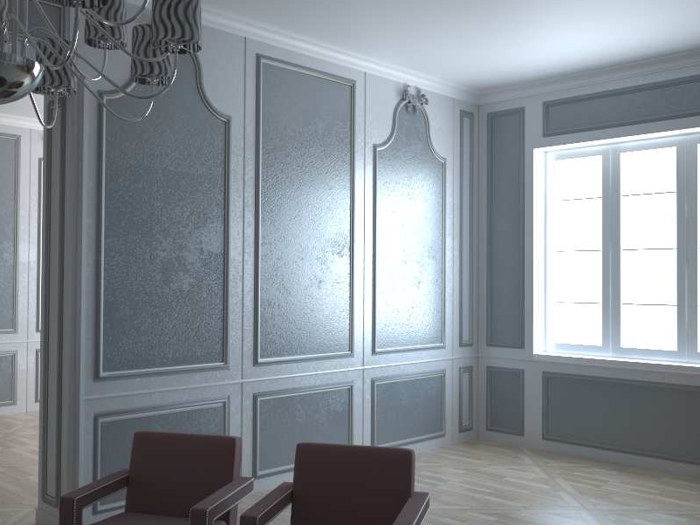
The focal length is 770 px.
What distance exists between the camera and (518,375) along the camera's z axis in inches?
232

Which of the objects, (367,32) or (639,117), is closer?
(367,32)

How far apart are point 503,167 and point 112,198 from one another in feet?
10.6

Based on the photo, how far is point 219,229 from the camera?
4.36 meters

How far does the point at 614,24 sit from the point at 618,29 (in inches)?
3.5

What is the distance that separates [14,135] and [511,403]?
5.04 metres

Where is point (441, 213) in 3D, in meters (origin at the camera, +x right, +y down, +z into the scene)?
(0.69, -0.37, 5.84)

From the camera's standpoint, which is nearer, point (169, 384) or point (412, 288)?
point (169, 384)

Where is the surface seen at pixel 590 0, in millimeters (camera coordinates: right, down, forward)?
(1278, -1394, 4131)

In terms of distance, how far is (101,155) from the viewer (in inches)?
151

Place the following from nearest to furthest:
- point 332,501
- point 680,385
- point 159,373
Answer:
1. point 332,501
2. point 159,373
3. point 680,385

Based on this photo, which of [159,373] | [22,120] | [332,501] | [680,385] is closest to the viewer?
[332,501]

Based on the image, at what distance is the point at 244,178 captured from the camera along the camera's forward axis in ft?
14.7

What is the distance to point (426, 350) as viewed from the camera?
5.68 meters

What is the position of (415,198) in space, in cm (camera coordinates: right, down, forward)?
(48, -47, 562)

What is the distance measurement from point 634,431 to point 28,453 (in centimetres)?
423

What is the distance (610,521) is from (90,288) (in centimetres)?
291

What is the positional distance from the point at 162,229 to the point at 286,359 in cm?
114

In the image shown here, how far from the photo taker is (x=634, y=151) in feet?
18.0

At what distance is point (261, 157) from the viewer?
4.58 metres

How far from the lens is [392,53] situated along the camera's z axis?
5.10 meters

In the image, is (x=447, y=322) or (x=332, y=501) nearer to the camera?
(x=332, y=501)

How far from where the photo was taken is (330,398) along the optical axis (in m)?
4.97
